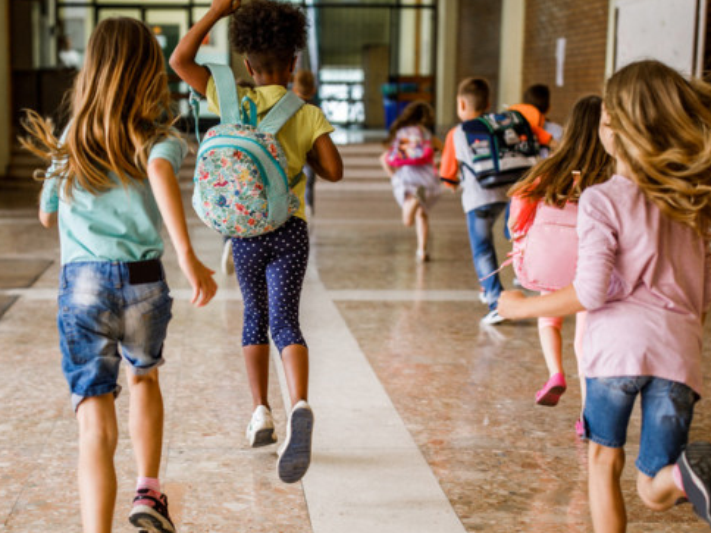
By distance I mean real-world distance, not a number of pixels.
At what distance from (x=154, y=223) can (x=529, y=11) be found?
15.5m

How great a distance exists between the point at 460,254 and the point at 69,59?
1522 centimetres

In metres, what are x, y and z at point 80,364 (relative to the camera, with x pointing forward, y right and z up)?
(2.95, -0.66, -0.24)

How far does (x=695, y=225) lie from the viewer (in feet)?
9.65

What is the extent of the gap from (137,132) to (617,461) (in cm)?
137

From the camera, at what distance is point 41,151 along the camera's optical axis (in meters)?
3.14

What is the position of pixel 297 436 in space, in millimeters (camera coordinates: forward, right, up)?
(3722, -174, -510)

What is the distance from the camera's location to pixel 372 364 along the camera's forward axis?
5.97 meters

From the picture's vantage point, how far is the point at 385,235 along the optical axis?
11716 mm

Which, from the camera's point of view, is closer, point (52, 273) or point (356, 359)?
point (356, 359)

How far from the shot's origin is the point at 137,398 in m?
3.14

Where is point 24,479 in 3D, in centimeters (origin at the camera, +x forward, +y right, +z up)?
(405, -110, -71)

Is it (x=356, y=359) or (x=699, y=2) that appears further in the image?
(x=699, y=2)

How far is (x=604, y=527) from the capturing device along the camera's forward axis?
3.02m

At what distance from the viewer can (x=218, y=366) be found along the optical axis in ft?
19.3

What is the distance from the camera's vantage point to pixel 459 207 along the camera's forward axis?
1520cm

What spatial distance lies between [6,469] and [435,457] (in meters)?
1.50

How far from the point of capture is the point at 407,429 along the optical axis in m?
4.80

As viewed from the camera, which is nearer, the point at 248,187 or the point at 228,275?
the point at 248,187

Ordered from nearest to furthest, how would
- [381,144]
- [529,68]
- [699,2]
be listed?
[699,2] < [529,68] < [381,144]

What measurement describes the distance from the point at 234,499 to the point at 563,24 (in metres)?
13.1

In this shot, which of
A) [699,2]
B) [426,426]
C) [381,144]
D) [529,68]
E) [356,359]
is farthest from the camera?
[381,144]

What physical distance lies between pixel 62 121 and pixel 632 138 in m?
1.59
